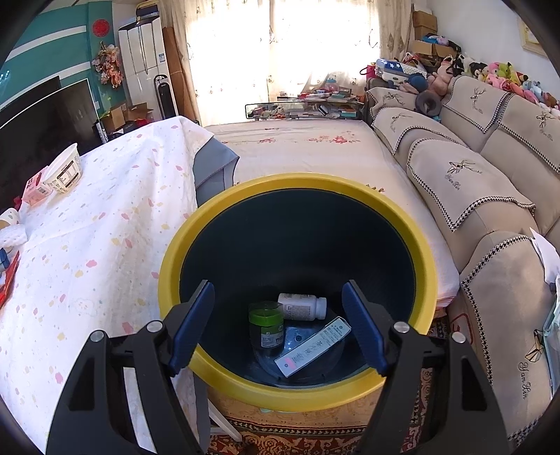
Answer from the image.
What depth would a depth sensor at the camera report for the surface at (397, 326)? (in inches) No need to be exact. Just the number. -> 3
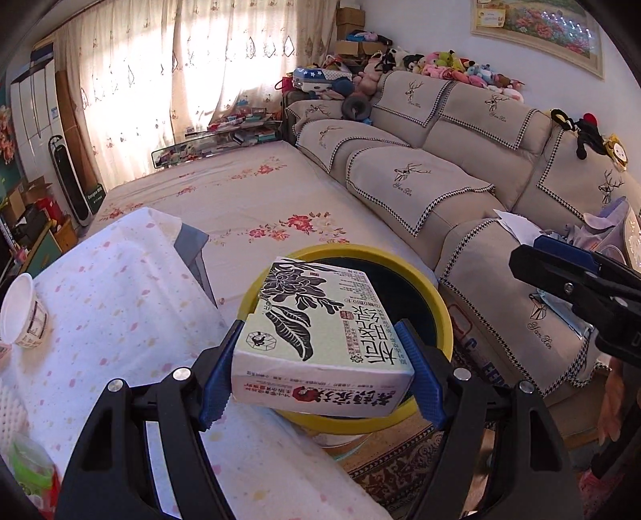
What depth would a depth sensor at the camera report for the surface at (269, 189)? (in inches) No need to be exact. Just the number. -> 57
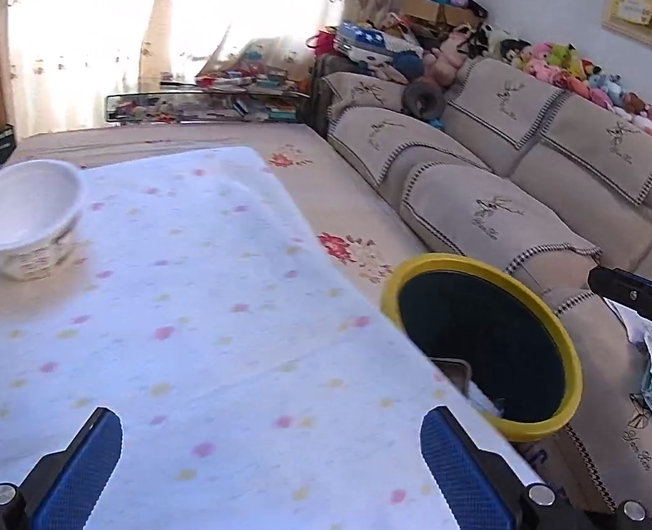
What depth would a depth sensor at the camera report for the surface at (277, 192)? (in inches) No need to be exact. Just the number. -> 14
